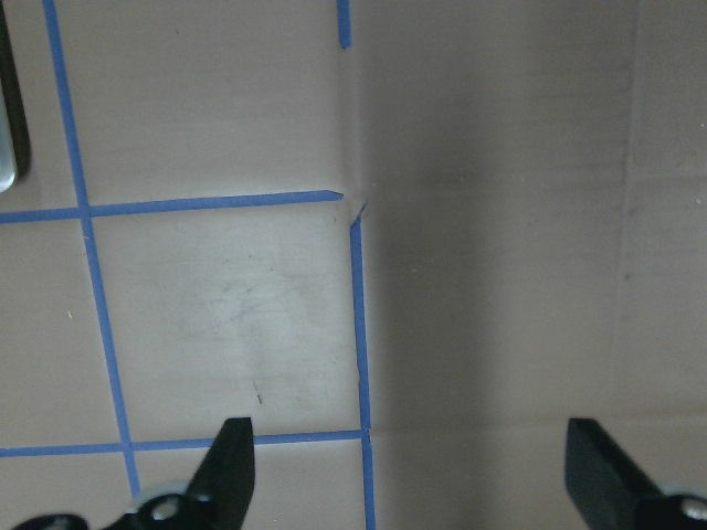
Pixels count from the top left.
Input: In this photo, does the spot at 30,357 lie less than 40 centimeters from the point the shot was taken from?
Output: no
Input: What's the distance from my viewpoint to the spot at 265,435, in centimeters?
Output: I'd estimate 50.4 centimeters.
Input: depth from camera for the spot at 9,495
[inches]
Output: Approximately 20.4 inches.
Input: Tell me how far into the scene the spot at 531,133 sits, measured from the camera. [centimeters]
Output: The camera is 43.7 centimeters from the spot at 531,133.
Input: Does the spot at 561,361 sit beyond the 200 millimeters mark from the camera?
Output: yes
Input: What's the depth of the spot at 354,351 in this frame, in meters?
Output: Around 0.483 meters.
